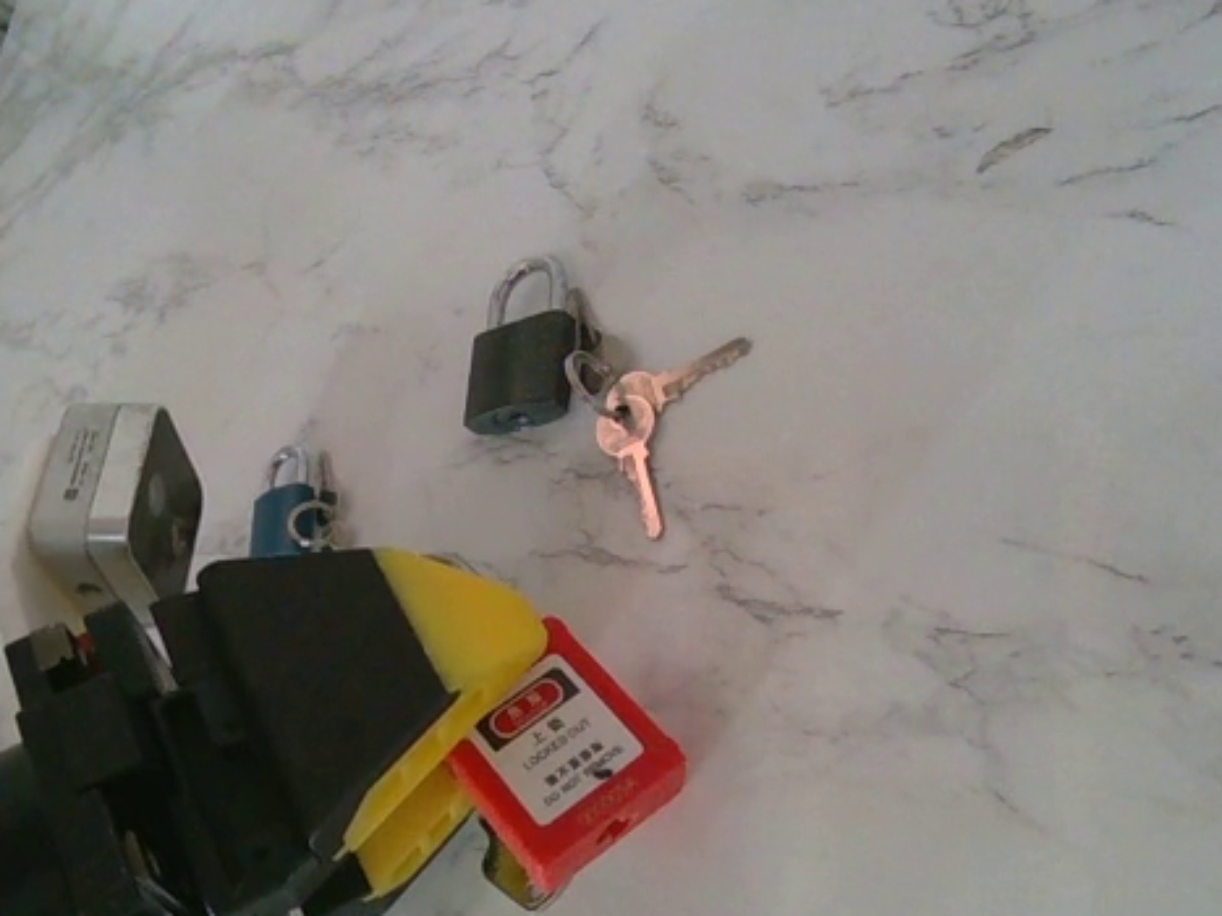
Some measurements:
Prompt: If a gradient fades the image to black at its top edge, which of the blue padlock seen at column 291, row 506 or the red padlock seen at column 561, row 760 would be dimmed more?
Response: the blue padlock

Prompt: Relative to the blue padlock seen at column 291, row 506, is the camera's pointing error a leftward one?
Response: no

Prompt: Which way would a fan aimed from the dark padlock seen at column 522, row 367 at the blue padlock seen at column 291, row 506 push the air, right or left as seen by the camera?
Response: left

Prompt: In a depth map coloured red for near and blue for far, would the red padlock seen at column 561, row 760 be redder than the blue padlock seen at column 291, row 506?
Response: yes

